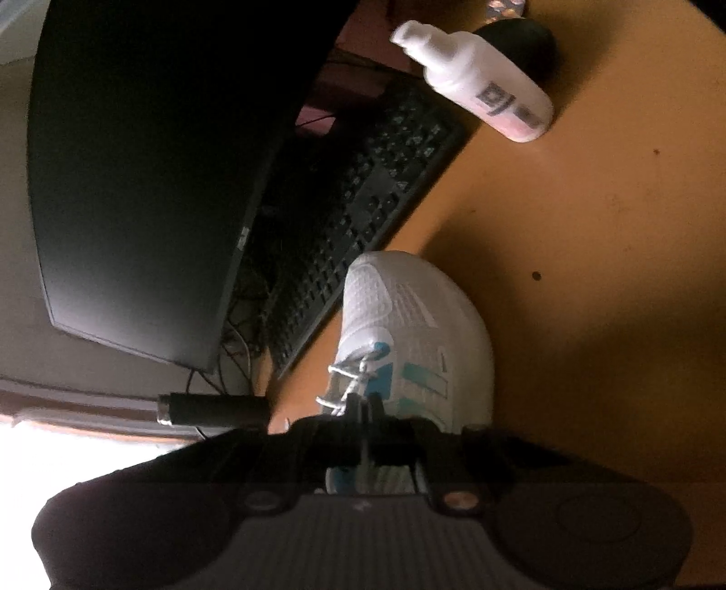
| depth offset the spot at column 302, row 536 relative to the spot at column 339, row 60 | -228 mm |
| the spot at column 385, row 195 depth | 294 mm |
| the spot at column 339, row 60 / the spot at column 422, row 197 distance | 178 mm |
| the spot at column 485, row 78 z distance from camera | 135 mm |
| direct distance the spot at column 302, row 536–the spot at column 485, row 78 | 198 mm |
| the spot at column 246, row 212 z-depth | 319 mm |
